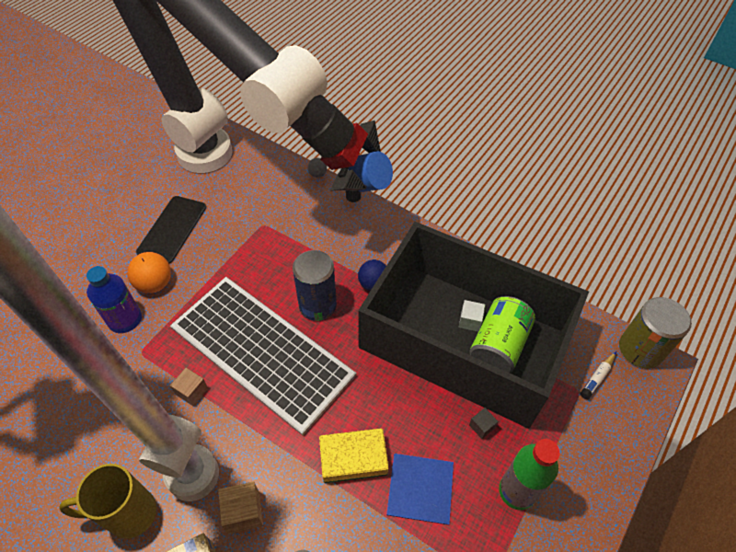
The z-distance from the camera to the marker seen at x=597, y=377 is 96.7 centimetres.
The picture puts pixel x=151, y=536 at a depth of 84.2 centimetres.
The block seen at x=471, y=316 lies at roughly 100.6 centimetres from the camera.
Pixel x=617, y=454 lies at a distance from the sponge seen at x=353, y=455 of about 40.0 centimetres.
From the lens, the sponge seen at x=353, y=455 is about 87.6 centimetres away.
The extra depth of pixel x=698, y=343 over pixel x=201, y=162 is 62.8 centimetres.
